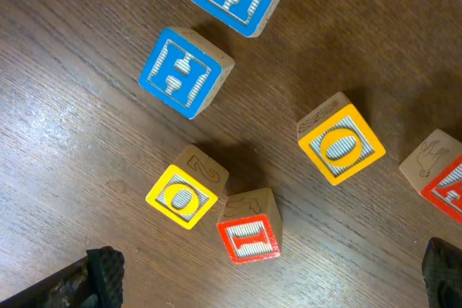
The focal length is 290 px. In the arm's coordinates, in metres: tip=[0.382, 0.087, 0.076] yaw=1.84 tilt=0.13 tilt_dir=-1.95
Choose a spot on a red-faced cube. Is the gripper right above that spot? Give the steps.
Red-faced cube: at (249, 225)
Going straight down, the gripper lands at: (277, 164)
Gap right in the image ~ -0.013 m
Gap up in the image ~ -0.024 m
Image right, in the arm's axes = (cos(yaw), sin(yaw)) = (cos(1.84), sin(1.84)) = (-0.266, 0.964)
Image up, in the arm's axes = (-sin(yaw), cos(yaw)) = (-0.964, -0.266)
Move = gap right * image right + gap up * image up = -0.013 * (-0.266, 0.964) + (-0.024) * (-0.964, -0.266) = (0.027, -0.006) m
New position = tip + move = (0.382, 0.087) + (0.027, -0.006) = (0.409, 0.081) m
Length of the move = sqrt(0.027**2 + (-0.006)**2) = 0.028 m
Lined up (within 0.02 m)? 0.028 >= 0.02, so no
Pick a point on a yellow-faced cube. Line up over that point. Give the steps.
Yellow-faced cube: at (339, 142)
Going straight down, the gripper lands at: (277, 164)
Gap right in the image ~ 0.030 m
Gap up in the image ~ 0.025 m
Image right, in the arm's axes = (cos(yaw), sin(yaw)) = (cos(1.84), sin(1.84)) = (-0.266, 0.964)
Image up, in the arm's axes = (-sin(yaw), cos(yaw)) = (-0.964, -0.266)
Move = gap right * image right + gap up * image up = 0.030 * (-0.266, 0.964) + 0.025 * (-0.964, -0.266) = (-0.032, 0.022) m
New position = tip + move = (0.382, 0.087) + (-0.032, 0.022) = (0.350, 0.109) m
Length of the move = sqrt((-0.032)**2 + 0.022**2) = 0.039 m
Lined up before the move (within 0.02 m)? 0.039 >= 0.02, so no
